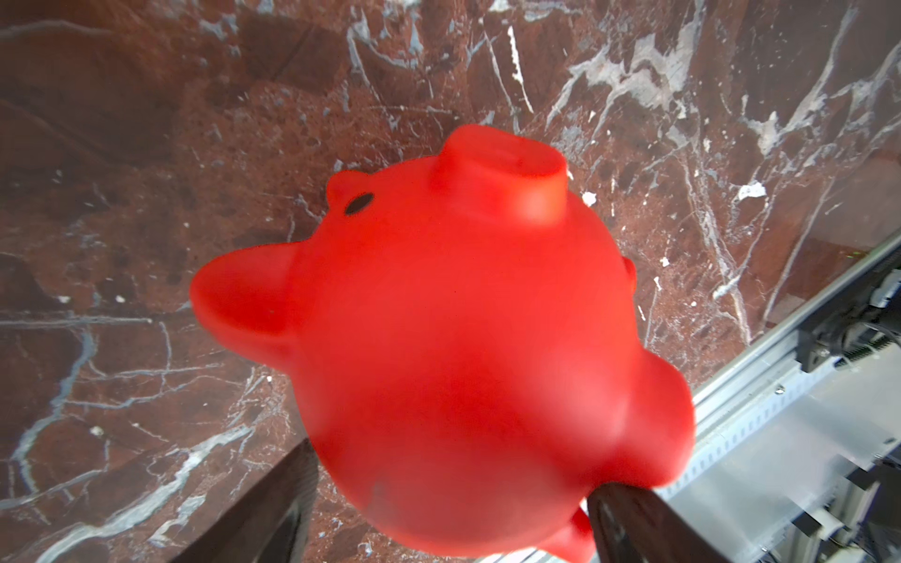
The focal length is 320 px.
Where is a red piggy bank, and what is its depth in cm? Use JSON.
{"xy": [442, 321], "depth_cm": 6.2}
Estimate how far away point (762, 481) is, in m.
0.42
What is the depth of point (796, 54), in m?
0.18
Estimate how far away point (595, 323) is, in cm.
6.7
